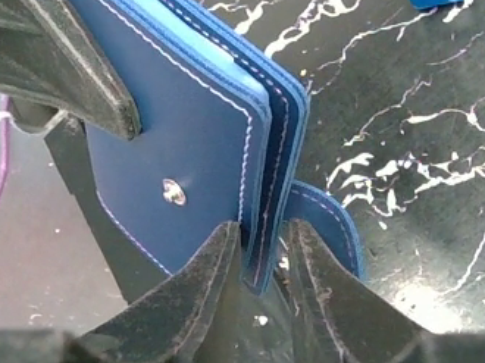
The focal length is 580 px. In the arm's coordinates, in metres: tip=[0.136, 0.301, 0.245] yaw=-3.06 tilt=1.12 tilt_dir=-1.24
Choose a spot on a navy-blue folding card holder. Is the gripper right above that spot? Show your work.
Navy-blue folding card holder: at (212, 159)
Going straight down, the gripper lands at: (263, 233)
Gap right in the image: about -0.001 m
Gap up in the image: about 0.015 m
Image right, in the arm's axes = (cos(yaw), sin(yaw)) = (cos(-3.06), sin(-3.06)) = (-0.997, -0.082)
Image up, in the arm's axes = (-sin(yaw), cos(yaw)) = (0.082, -0.997)
Move = gap right * image right + gap up * image up = -0.001 * (-0.997, -0.082) + 0.015 * (0.082, -0.997) = (0.002, -0.015) m
New position = tip + move = (0.136, 0.301) + (0.002, -0.015) = (0.138, 0.286) m
Distance to move = sqrt(0.002^2 + (-0.015)^2) = 0.015 m
Lined up (within 0.02 m)? 0.015 < 0.02, so yes
